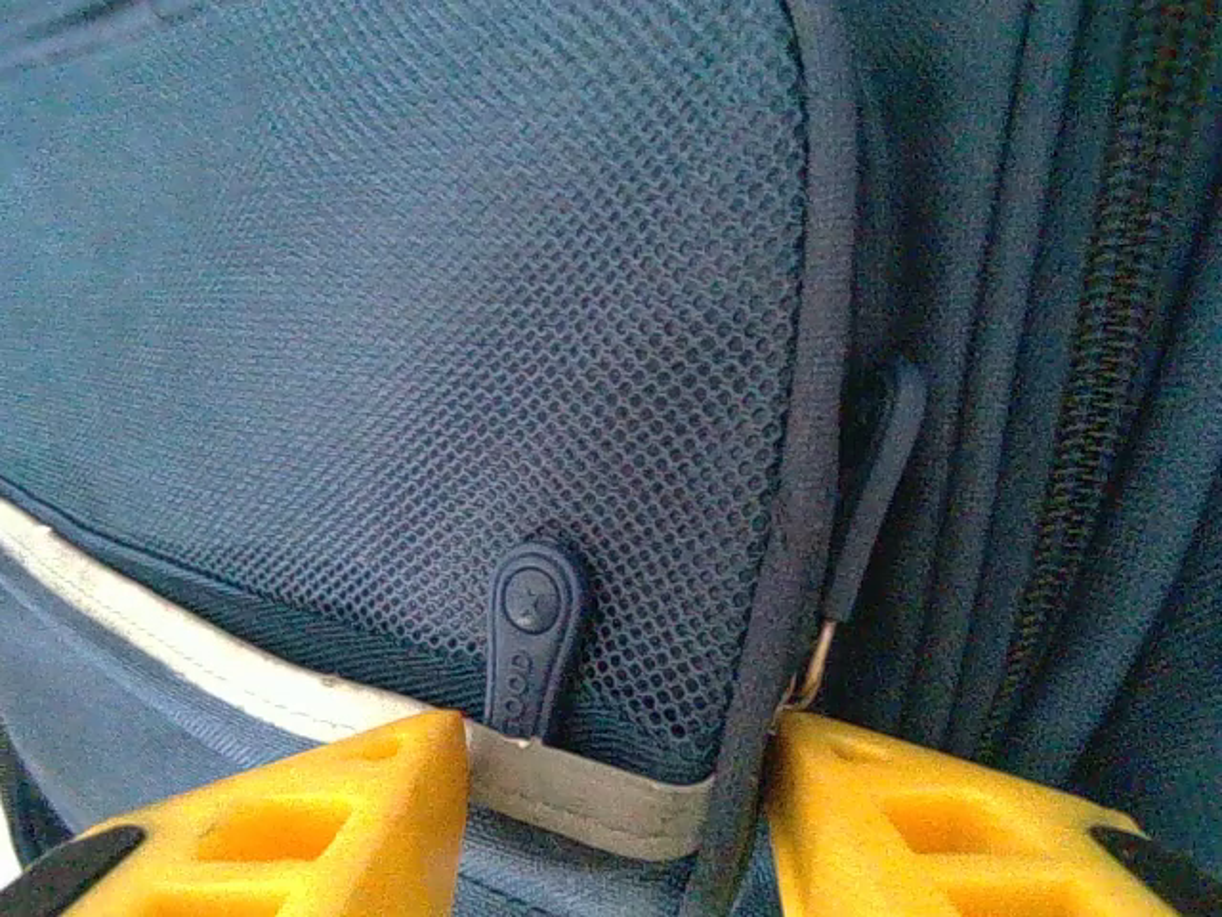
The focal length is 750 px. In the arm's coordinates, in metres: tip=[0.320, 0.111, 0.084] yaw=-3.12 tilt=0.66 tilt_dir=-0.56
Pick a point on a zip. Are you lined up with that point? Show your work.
Zip: pixel (1169, 39)
Spot straight below the gripper: (616, 750)
Gap right in the image ~ 0.053 m
Gap up in the image ~ 0.078 m
Image right, in the arm's axes = (cos(yaw), sin(yaw)) = (cos(-3.12), sin(-3.12)) = (-1.000, -0.022)
Image up, in the arm's axes = (-sin(yaw), cos(yaw)) = (0.022, -1.000)
Move = gap right * image right + gap up * image up = 0.053 * (-1.000, -0.022) + 0.078 * (0.022, -1.000) = (-0.051, -0.079) m
New position = tip + move = (0.320, 0.111) + (-0.051, -0.079) = (0.269, 0.032) m
Distance to move = sqrt((-0.051)**2 + (-0.079)**2) = 0.094 m
Lined up (within 0.02 m)? 0.094 >= 0.02, so no
